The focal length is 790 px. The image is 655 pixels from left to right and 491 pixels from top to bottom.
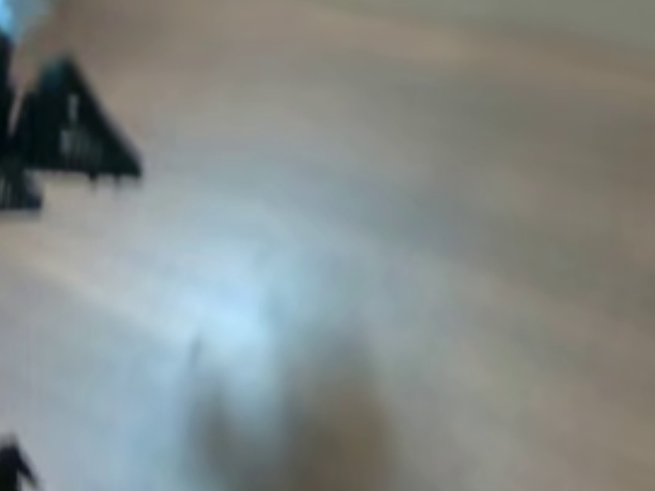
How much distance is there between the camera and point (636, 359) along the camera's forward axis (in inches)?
19.01

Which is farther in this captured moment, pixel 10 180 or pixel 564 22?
pixel 564 22

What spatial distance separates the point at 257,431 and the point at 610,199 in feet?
0.983

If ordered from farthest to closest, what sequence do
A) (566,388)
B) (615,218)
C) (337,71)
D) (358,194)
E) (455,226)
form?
(337,71)
(358,194)
(455,226)
(615,218)
(566,388)

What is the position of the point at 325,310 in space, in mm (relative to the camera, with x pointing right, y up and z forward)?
(0, -48, 588)

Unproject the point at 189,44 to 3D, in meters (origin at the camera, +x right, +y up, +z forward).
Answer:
(-0.143, 0.212, 0.836)

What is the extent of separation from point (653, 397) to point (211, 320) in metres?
0.328

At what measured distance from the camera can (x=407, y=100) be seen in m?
0.681

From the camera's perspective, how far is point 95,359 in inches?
25.08

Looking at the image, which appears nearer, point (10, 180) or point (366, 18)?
point (10, 180)

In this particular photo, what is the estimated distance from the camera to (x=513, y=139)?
2.024 feet

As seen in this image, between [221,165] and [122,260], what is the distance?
11.8 cm

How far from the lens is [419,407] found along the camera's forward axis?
0.518 meters

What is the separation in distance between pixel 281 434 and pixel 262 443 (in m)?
0.014

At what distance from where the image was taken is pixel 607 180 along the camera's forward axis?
1.849ft

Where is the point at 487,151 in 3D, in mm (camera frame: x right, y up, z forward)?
(129, 76, 618)

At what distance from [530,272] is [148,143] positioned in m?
0.401

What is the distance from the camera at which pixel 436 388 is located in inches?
20.51

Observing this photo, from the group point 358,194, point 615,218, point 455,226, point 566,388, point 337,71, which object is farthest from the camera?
point 337,71

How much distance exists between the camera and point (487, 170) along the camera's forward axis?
60.9 centimetres

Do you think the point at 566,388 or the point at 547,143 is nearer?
the point at 566,388

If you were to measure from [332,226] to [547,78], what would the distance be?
21.9 centimetres

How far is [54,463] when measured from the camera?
0.596 m
